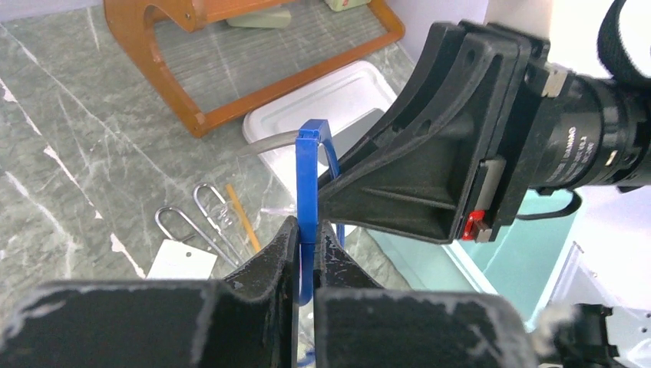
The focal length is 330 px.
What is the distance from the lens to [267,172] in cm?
44.4

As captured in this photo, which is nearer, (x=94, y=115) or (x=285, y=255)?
(x=285, y=255)

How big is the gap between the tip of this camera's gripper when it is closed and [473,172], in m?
0.078

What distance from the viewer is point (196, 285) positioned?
3.5 cm

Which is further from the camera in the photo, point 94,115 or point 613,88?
point 94,115

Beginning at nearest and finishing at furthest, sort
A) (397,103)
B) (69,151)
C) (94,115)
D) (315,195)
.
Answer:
(315,195), (397,103), (69,151), (94,115)

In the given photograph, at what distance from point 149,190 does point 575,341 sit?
56.1 centimetres

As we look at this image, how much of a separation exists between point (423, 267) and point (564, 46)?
0.442 metres

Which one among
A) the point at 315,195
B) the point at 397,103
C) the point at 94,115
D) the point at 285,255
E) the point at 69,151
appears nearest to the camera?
the point at 285,255

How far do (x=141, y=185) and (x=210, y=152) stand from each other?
8.9cm

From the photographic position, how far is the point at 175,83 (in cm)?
38.9

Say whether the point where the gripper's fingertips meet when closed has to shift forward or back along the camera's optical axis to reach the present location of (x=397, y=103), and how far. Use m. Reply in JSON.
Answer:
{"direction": "forward", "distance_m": 0.029}

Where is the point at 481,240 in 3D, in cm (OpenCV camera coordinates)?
(7.9, 2.7, 16.6)

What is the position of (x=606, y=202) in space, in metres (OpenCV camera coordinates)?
(0.528, 0.031, 0.613)

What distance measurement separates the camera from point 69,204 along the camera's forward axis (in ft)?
1.096

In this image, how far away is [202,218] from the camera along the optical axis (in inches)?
15.19

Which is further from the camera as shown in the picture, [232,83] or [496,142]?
[232,83]

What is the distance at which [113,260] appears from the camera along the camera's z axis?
333 millimetres

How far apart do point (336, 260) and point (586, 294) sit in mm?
784

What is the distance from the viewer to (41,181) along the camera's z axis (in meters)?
0.331

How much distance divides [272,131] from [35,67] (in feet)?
0.892

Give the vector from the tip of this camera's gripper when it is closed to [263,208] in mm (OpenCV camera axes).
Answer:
(-72, 11, 274)

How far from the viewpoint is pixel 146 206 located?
36.5 centimetres

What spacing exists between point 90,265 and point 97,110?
0.178 meters

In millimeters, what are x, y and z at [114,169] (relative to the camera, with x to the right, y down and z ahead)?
(-232, -18, 364)

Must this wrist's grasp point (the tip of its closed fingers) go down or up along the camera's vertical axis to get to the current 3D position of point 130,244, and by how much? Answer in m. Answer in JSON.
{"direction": "down", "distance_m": 0.044}

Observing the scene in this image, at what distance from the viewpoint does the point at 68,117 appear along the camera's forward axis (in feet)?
1.188
